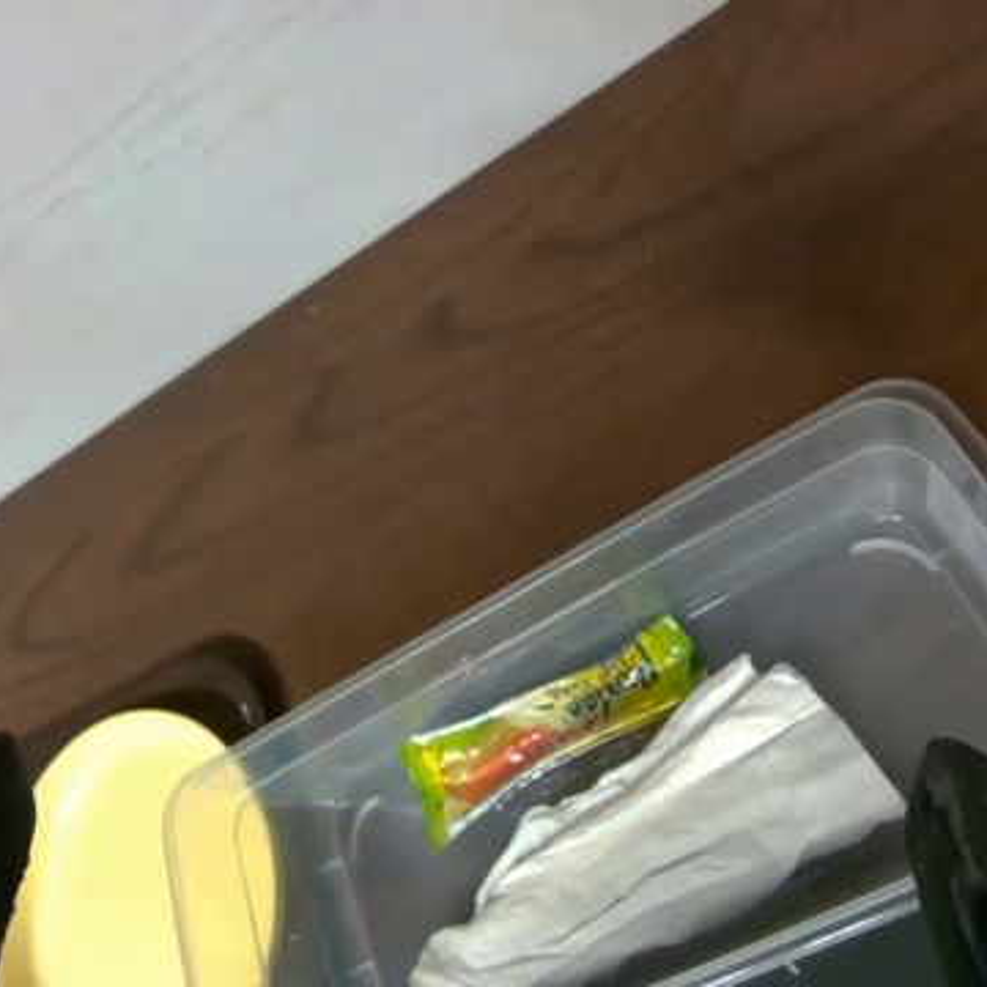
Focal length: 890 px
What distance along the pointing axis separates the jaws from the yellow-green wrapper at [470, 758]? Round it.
21 cm.

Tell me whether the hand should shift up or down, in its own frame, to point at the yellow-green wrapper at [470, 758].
Down.

